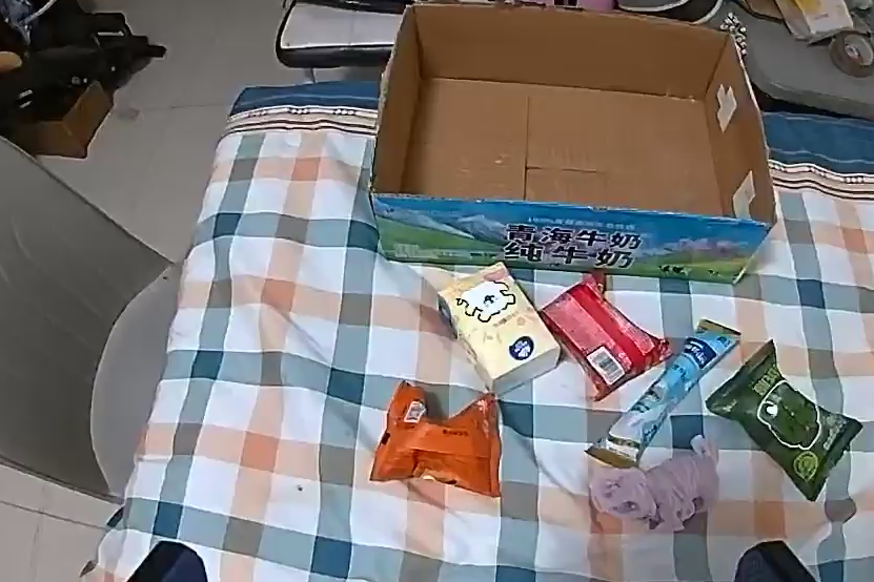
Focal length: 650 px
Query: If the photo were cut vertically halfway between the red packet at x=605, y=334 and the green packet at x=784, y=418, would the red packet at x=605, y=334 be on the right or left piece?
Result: left
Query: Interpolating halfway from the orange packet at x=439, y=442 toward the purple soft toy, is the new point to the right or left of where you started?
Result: right
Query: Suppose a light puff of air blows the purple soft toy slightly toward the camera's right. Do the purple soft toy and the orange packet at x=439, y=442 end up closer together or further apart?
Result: further apart
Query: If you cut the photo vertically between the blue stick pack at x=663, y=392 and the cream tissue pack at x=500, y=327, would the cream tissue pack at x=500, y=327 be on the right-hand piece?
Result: no
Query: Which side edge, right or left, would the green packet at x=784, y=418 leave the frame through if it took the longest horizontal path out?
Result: left
